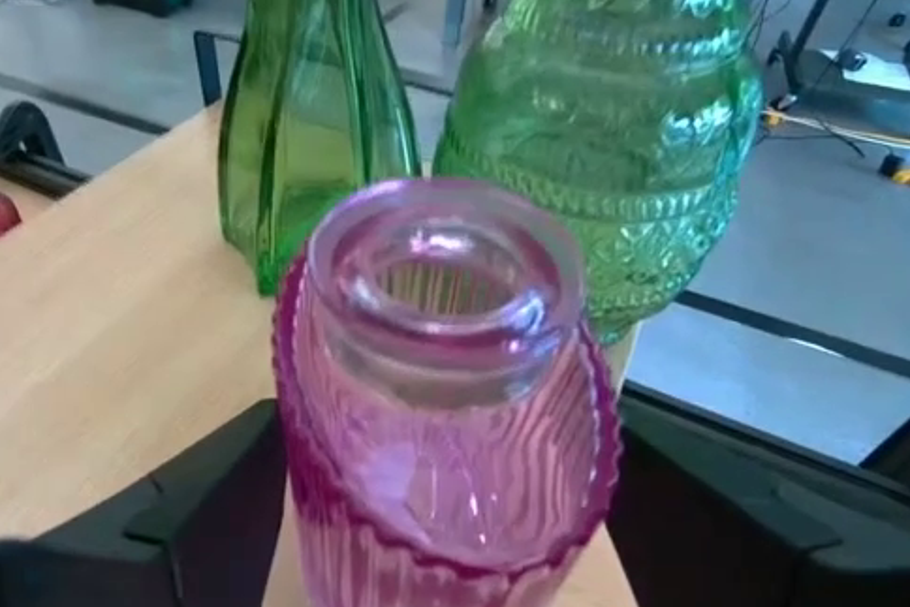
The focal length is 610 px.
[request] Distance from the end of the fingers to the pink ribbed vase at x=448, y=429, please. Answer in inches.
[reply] 0.9 inches
